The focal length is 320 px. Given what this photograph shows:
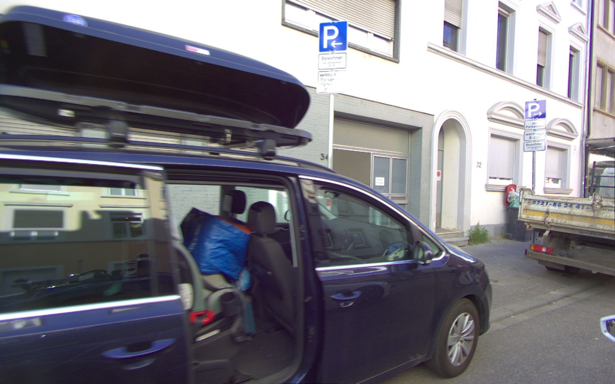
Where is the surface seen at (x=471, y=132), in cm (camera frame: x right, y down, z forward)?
(468, -171, 917)

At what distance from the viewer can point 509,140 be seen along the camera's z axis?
1068cm

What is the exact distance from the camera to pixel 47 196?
117cm

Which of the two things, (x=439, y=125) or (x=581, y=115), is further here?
(x=581, y=115)

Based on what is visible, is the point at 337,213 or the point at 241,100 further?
the point at 337,213

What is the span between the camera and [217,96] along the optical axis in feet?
8.15

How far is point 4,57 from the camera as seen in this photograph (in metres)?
1.73

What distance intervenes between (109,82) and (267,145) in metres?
1.17

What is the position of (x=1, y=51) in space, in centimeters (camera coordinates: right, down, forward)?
(-171, -76, 174)

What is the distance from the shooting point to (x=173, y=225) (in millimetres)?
2187

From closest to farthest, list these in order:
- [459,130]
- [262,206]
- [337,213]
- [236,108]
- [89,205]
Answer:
[89,205]
[262,206]
[236,108]
[337,213]
[459,130]

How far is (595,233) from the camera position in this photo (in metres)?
4.89

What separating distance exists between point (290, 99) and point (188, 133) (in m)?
1.06

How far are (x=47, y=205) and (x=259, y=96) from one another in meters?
1.80

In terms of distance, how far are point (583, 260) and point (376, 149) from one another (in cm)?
542

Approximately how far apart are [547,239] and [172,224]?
22.8 feet

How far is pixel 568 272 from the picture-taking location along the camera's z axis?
20.6 feet

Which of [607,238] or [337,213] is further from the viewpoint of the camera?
[607,238]

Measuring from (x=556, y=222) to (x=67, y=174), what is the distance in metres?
6.30

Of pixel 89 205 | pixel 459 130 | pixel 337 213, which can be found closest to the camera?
pixel 89 205

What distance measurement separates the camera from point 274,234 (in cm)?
342

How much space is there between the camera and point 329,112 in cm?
449

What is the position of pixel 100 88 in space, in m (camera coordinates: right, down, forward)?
(-1.38, -0.67, 2.07)
